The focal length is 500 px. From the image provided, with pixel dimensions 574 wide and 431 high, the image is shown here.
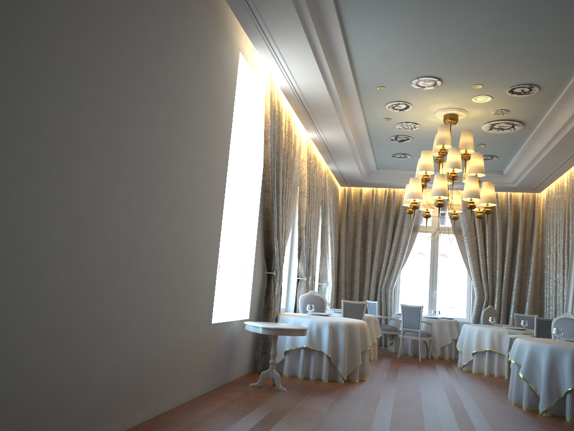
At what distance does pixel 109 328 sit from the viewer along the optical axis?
3.72 metres

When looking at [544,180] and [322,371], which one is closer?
[322,371]

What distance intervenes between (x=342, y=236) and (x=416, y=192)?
555 cm

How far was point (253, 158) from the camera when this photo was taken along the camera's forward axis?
24.1 ft

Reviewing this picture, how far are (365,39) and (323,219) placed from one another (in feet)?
20.3

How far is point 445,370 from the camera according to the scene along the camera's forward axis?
9072 mm

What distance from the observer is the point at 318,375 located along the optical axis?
7.00 metres

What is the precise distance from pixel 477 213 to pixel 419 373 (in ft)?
9.35

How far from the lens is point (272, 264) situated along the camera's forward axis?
295 inches

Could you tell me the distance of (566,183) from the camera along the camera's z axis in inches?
410

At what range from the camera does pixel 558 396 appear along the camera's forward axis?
5911mm

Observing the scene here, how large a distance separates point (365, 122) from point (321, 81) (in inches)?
94.8

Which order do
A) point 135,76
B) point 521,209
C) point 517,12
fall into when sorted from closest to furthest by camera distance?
point 135,76 → point 517,12 → point 521,209

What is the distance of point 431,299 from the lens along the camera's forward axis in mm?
12877

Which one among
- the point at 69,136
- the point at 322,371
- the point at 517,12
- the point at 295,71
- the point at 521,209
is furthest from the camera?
the point at 521,209

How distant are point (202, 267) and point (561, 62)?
16.7 feet

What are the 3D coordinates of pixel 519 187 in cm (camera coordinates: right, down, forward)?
(556, -66, 1188)

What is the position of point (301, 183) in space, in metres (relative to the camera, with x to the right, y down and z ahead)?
(0.27, -0.61, 9.48)

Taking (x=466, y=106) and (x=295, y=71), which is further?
(x=466, y=106)

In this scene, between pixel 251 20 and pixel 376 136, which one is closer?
pixel 251 20

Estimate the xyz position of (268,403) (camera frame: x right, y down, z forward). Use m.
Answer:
(-0.19, 2.01, 5.32)

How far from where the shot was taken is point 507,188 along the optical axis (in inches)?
474

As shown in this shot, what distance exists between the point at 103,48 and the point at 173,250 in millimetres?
1916
